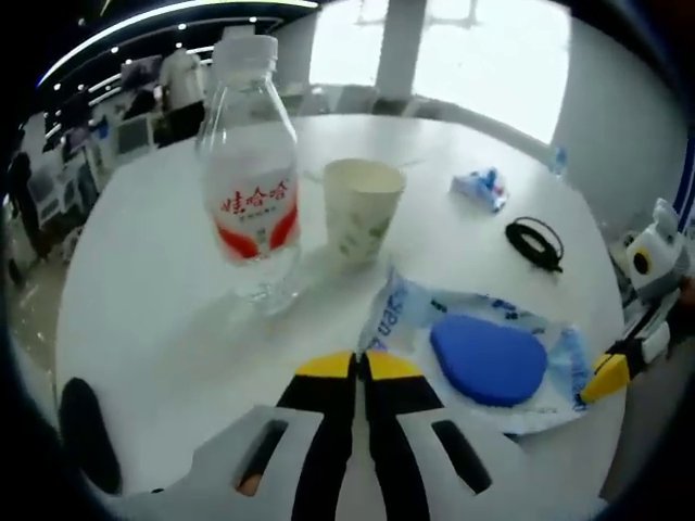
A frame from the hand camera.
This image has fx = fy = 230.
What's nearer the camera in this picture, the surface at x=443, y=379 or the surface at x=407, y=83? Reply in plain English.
Closer: the surface at x=443, y=379
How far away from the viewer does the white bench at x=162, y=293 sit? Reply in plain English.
15.1 cm, roughly.
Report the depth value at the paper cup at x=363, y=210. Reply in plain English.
Somewhere near 16.5 cm.
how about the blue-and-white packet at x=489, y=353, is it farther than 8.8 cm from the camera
Yes.
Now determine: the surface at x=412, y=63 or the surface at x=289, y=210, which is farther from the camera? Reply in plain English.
Looks like the surface at x=412, y=63.
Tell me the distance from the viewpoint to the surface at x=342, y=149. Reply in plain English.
47.9 cm.
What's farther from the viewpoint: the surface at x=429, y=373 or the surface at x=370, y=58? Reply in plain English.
I think the surface at x=370, y=58.
